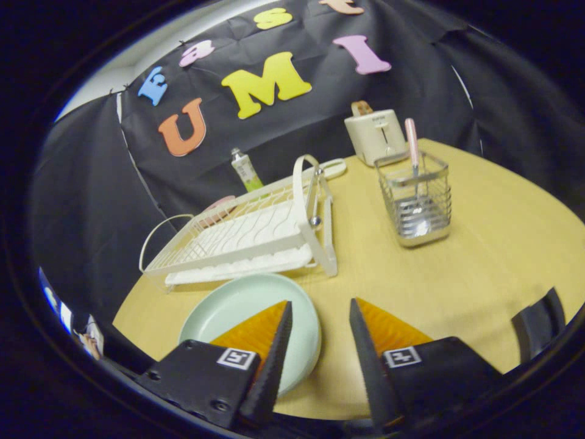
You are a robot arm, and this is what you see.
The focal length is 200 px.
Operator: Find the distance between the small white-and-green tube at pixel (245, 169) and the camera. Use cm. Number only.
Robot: 59.0
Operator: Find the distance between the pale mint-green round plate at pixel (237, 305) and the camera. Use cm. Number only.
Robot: 23.6
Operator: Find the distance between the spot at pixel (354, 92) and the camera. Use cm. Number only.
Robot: 58.1
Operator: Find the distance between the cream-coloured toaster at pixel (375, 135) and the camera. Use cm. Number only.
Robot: 39.9
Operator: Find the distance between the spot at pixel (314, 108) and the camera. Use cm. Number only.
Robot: 65.3
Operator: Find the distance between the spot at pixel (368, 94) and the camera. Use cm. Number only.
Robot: 57.0
